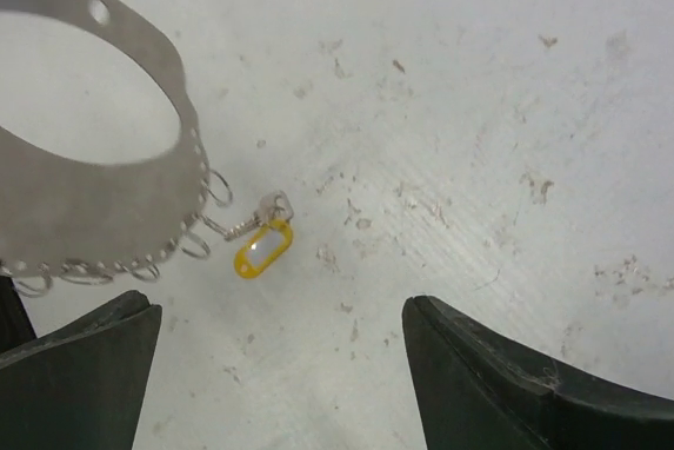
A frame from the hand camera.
Question: How big is the sideways gap from the hand to the yellow tag at (x=268, y=243), and which way? Roughly is fine.
Answer: 1 cm left, approximately.

Question: How far forward, along the gripper's axis, is the yellow tag at (x=268, y=243) from the tips of the jaws? Roughly is fine.
Answer: About 14 cm, forward only.

